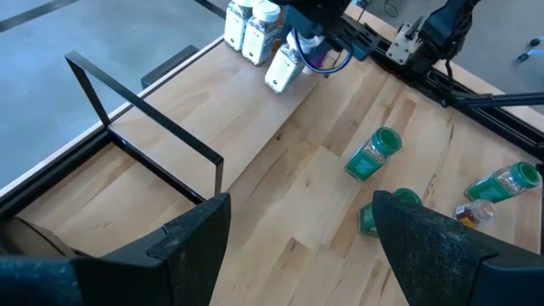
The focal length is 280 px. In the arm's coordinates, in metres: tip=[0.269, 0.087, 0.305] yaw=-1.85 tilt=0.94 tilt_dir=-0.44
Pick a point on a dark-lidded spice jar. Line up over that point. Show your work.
Dark-lidded spice jar: at (382, 145)
Where the gripper would land: (232, 293)
Offset right in the image ≈ 0.201 m
Offset up in the image ≈ 0.194 m
Image right, in the arm's axes = (cos(yaw), sin(yaw)) = (cos(-1.85), sin(-1.85)) = (-0.276, -0.961)
Image up, in the arm's axes = (-sin(yaw), cos(yaw)) = (0.961, -0.276)
Move = offset right * image right + offset up * image up = 0.201 * (-0.276, -0.961) + 0.194 * (0.961, -0.276) = (0.131, -0.247) m
New position = tip + move = (0.269, 0.087) + (0.131, -0.247) = (0.400, -0.160) m
Length of the move = sqrt(0.131^2 + (-0.247)^2) = 0.280 m
Lined up already (within 0.02 m)? 0.280 >= 0.02, so no
